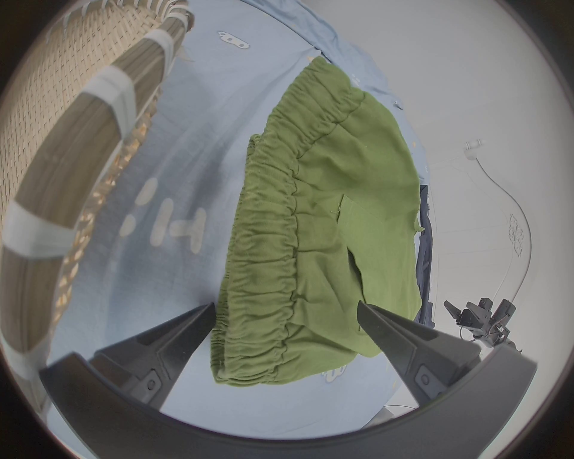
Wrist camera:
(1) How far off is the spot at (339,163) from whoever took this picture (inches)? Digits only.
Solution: 3.6
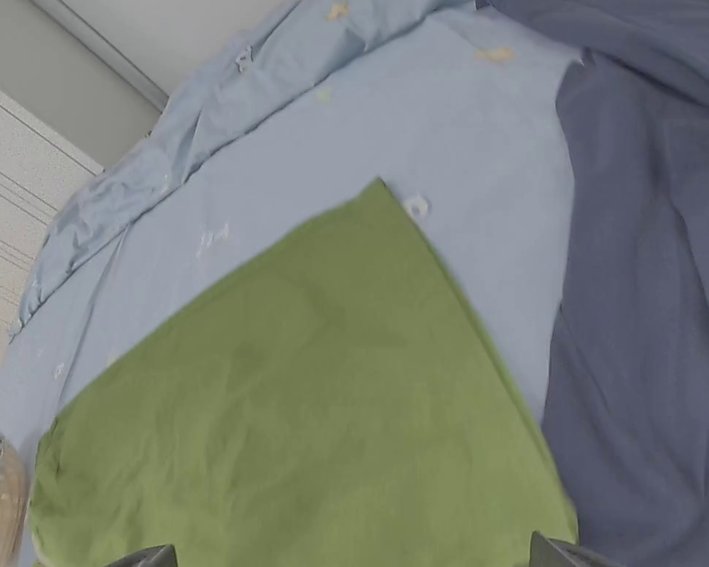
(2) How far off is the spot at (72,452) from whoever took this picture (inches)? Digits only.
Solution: 11.9
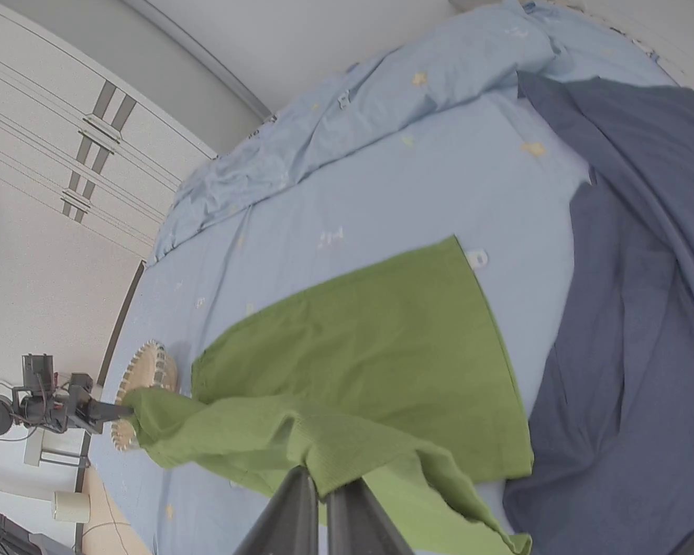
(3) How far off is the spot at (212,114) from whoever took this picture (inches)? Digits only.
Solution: 48.4
